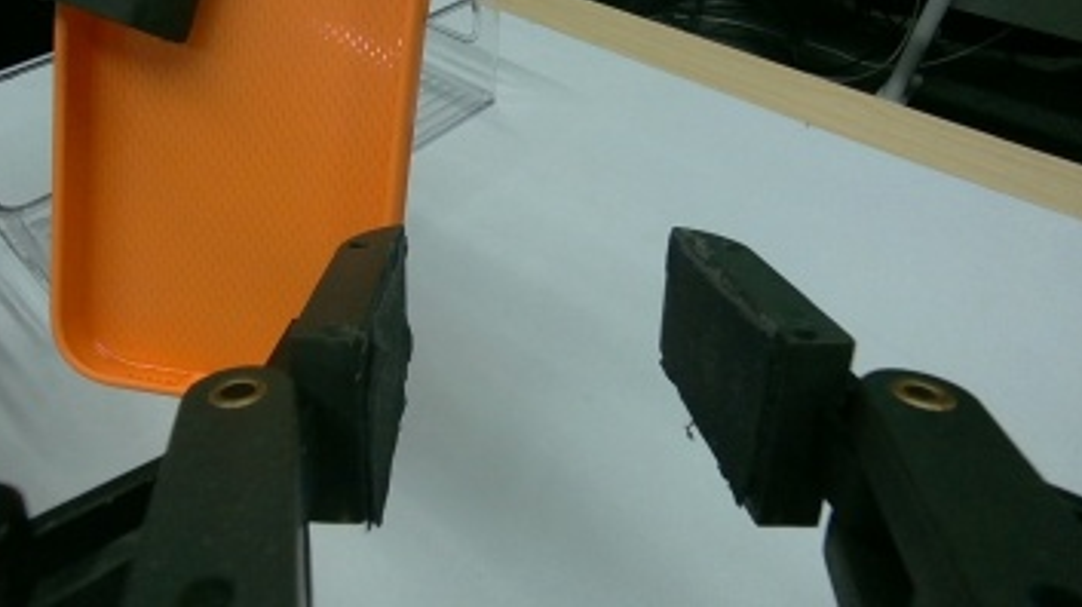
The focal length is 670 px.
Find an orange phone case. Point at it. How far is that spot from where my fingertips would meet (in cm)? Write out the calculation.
Where the fingertips would meet: pixel (532, 277), depth ~ 11.2 cm
Orange phone case: pixel (234, 133), depth ~ 14.0 cm
Ahead = object depth - fingertip depth = 14.0 - 11.2 = 2.8 cm
Right of the fingertips ~ -6.1 cm
Down from the fingertips ~ -2.9 cm
Distance = sqrt(ahead**2 + right**2 + down**2) = sqrt(2.8**2 + (-6.1)**2 + (-2.9)**2) = 7.3 cm
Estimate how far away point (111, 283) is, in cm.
14.8
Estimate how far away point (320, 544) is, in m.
0.213
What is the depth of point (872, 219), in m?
0.325
